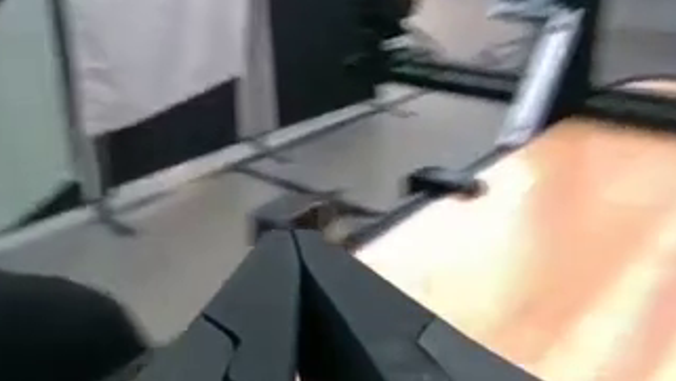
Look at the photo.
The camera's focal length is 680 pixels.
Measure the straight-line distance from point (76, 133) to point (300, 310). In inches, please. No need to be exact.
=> 89
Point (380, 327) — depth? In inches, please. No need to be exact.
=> 3
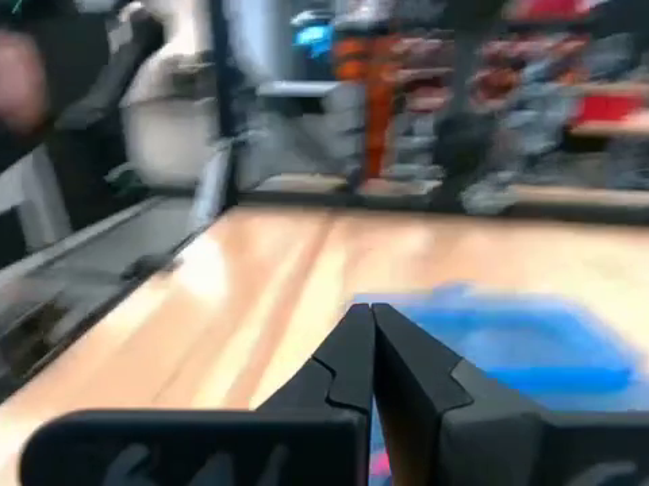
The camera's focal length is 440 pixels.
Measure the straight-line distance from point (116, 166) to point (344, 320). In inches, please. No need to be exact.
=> 31
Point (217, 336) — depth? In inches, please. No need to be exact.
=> 16
